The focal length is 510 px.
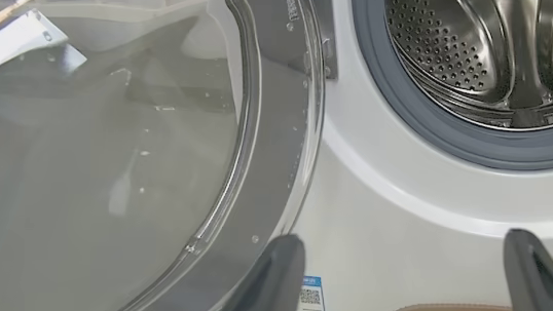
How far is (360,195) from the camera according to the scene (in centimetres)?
53.6

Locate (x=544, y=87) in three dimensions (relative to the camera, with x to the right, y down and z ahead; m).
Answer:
(0.255, -0.066, 0.454)

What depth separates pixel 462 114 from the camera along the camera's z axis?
486mm

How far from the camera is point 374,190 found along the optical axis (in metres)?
0.526

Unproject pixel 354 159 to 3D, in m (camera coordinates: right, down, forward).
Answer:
(0.078, 0.005, 0.524)

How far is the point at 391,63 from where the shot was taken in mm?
466

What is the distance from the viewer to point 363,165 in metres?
0.527

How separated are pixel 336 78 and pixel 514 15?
177 millimetres

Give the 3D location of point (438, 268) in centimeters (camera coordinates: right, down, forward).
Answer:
(17.8, 12.9, 55.3)

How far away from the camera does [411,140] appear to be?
0.498 metres

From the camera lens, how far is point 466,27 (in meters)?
0.459

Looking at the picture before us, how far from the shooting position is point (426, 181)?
0.517m

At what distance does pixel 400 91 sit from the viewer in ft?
1.567
